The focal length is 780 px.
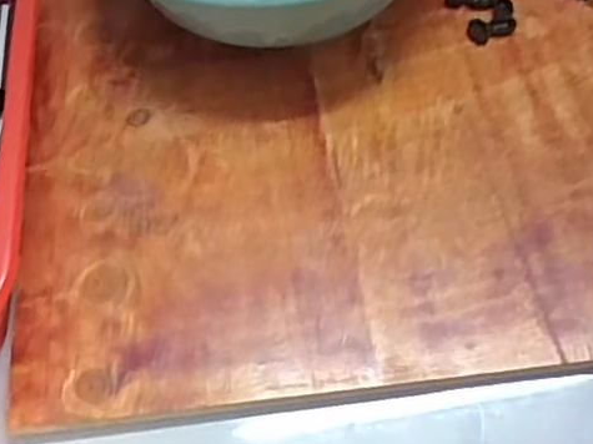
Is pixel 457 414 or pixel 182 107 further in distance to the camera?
pixel 182 107

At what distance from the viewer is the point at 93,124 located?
572 millimetres

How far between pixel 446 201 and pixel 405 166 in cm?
3.8

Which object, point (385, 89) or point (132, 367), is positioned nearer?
point (132, 367)

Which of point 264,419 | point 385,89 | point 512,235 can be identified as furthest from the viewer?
point 385,89

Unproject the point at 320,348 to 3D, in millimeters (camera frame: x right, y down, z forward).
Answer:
(13, 76, 486)

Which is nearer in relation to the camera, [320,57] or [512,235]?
[512,235]

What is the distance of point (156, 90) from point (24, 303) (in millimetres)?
192

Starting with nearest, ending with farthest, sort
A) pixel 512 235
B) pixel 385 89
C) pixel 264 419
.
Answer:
1. pixel 264 419
2. pixel 512 235
3. pixel 385 89

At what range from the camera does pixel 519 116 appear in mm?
574

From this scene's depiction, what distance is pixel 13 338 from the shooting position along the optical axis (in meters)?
0.484

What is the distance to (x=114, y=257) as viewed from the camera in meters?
0.514

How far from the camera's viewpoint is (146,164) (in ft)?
1.825

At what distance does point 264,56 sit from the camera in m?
0.593

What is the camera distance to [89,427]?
46.2cm

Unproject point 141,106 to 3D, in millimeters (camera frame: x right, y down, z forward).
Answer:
(-117, -87, 580)

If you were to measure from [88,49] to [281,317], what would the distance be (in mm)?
276

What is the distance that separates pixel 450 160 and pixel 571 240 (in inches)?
3.59

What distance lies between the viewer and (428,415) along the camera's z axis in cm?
47.2

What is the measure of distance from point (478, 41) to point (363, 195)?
0.561ft

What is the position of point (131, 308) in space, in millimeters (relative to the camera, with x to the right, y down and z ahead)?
(-105, 55, 496)

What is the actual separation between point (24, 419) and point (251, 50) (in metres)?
0.308

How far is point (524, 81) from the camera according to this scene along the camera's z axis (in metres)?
0.590
